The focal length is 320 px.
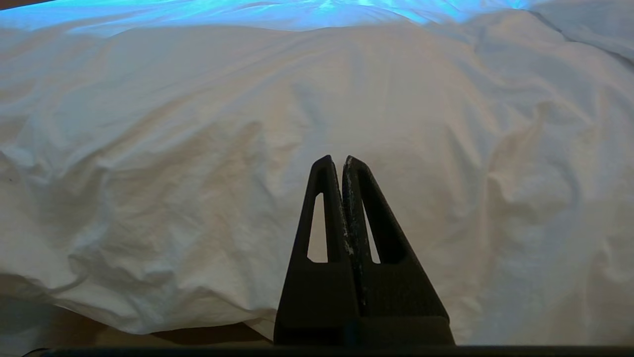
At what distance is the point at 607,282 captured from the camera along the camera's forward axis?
31.1cm

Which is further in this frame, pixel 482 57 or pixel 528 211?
pixel 482 57

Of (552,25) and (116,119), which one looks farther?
(552,25)

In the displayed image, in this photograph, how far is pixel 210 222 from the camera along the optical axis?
366mm

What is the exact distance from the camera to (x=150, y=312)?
407 mm

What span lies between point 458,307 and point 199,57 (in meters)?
0.472

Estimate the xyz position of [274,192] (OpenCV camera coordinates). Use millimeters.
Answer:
(-48, 12, 347)

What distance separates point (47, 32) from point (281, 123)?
1.550 feet

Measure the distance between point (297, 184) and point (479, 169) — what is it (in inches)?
7.41

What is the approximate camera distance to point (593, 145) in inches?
12.47

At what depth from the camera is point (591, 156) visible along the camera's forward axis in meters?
0.313

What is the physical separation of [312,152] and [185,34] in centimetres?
36.2

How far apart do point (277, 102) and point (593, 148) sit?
33.4 centimetres

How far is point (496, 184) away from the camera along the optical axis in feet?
1.083

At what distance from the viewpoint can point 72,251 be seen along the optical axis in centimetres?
40.9

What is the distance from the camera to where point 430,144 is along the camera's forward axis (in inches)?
12.95

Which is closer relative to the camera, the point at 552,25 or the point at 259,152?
the point at 259,152

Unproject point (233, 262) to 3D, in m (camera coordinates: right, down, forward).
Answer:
(-0.098, 0.094, 0.368)

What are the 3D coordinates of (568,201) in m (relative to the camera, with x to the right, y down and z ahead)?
(0.245, 0.020, 0.310)

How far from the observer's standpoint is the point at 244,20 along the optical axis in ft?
2.021

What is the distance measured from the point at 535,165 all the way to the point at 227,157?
0.328 metres
